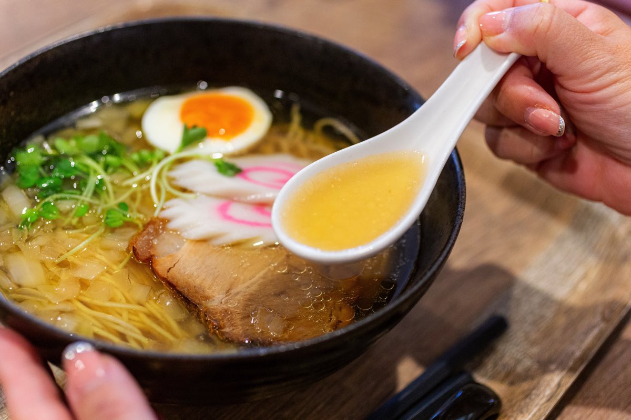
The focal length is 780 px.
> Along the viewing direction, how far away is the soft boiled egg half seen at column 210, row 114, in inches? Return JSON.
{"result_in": 13.2}
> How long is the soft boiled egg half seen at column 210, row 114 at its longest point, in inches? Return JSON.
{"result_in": 2.2}
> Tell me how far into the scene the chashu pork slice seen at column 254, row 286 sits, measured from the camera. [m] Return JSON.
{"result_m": 0.264}
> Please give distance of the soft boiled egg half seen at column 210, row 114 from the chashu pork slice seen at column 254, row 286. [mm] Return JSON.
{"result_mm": 101}
